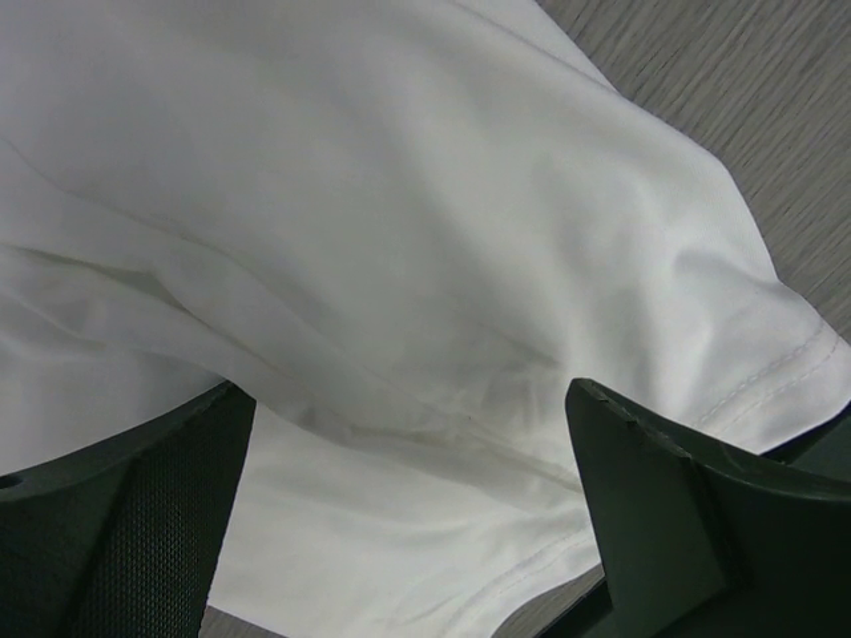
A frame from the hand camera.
Fingertips to the white cloth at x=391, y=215, what's the distance, in meters? Tell me briefly. The white cloth sits 0.049 m from the gripper's fingertips.
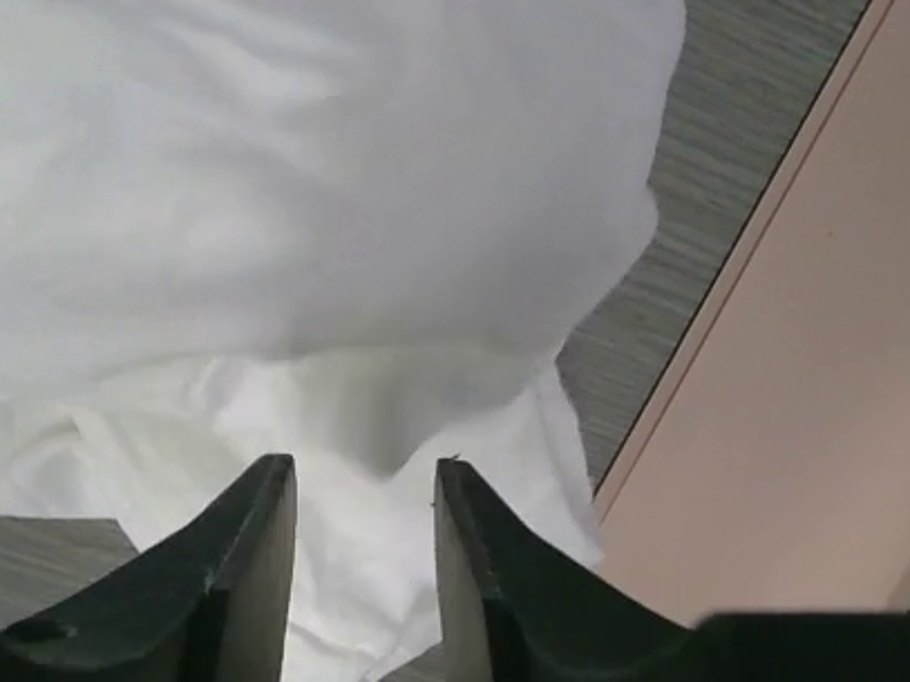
Fingertips to the white cloth at x=267, y=133, what's the distance, in meters? Use a full sentence. The white cloth at x=267, y=133 sits 0.069 m from the gripper's fingertips.
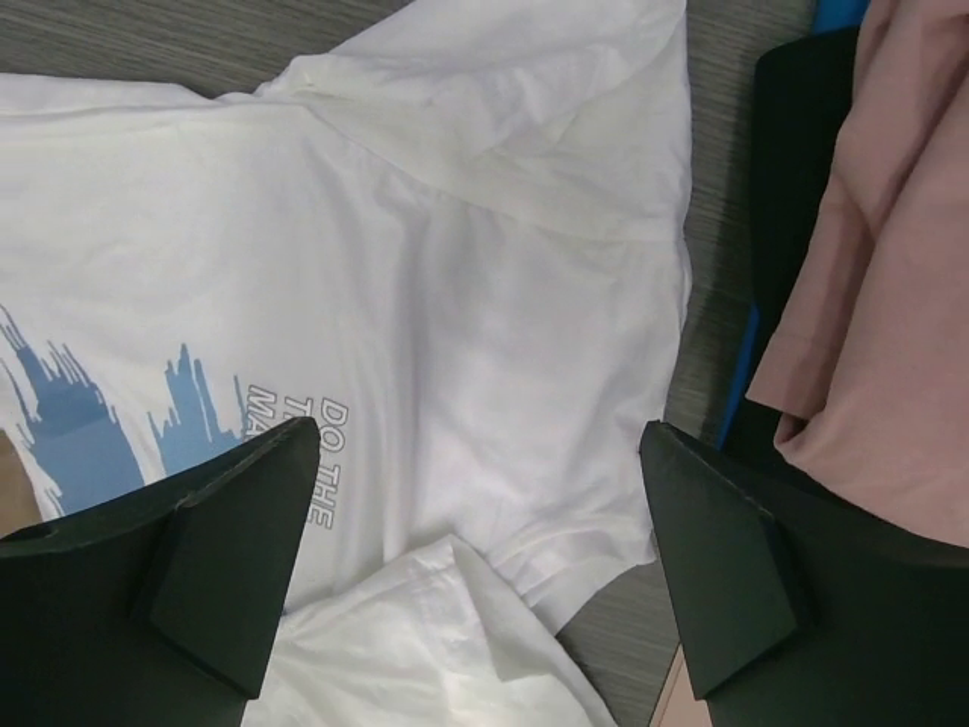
Fingertips to the white t-shirt at x=412, y=246, what's the distance, in meters? Use a full sentence. The white t-shirt at x=412, y=246 sits 0.131 m from the gripper's fingertips.
